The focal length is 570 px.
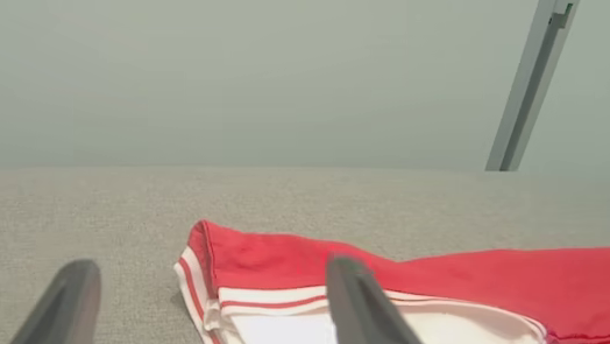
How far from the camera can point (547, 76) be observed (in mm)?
945

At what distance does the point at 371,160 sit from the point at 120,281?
25.23 inches

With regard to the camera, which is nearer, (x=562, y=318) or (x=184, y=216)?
(x=562, y=318)

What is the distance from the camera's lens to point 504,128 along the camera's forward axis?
96.6 centimetres

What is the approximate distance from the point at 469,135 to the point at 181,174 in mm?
596

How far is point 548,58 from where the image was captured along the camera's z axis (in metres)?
0.934

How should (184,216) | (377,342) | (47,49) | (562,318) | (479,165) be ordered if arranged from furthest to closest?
(479,165) → (47,49) → (184,216) → (562,318) → (377,342)

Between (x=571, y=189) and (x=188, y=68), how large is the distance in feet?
1.574

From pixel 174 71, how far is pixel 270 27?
14.2cm

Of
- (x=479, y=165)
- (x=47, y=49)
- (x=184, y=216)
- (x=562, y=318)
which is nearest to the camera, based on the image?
(x=562, y=318)

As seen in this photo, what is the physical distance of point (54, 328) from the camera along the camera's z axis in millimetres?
78

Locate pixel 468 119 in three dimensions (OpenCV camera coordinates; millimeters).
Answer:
(247, -78, 935)

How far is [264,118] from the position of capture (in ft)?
2.738

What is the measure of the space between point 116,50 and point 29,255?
0.473 metres

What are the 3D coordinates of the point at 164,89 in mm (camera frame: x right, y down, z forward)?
(-192, -112, 775)

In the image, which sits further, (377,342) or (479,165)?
(479,165)

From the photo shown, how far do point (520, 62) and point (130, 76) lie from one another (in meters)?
0.574

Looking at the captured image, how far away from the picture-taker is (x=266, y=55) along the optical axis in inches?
31.46

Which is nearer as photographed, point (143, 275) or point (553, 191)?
point (143, 275)

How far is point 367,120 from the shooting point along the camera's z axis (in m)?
0.884

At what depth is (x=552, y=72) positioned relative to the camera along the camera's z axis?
94.6 cm

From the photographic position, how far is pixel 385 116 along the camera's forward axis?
89.0 cm

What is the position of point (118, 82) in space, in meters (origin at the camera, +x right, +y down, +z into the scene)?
(-0.250, -0.120, 0.752)
